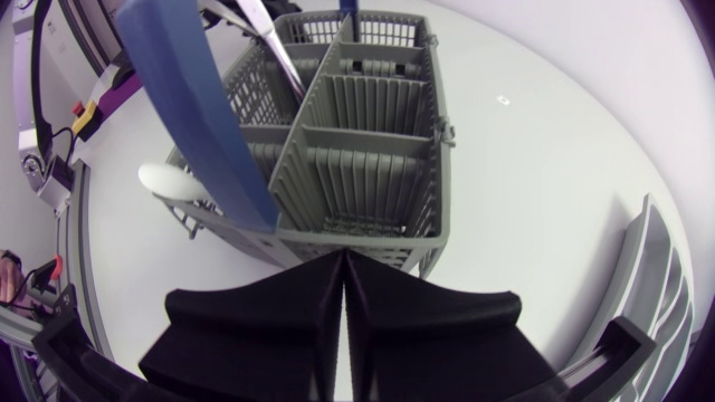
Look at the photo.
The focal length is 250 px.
Query: Tell me the distance between the camera and point (132, 211).
Result: 24.6 cm
Query: What distance separates point (526, 6) from point (179, 274)?
Result: 73.6 cm
Query: Point (179, 274) — depth?
Result: 20.4 cm
Query: Along the camera's depth axis, how much farther is point (526, 6) than point (460, 158)?
Result: 7.9 cm
Query: Looking at this photo, what's the depth of point (466, 99)?
Result: 29.6 cm
Query: Depth estimate for point (466, 16), please.
Result: 46.6 cm
Query: In this photo, does point (449, 11) lie less than 80 cm from the point the shot was taken from?
Result: yes
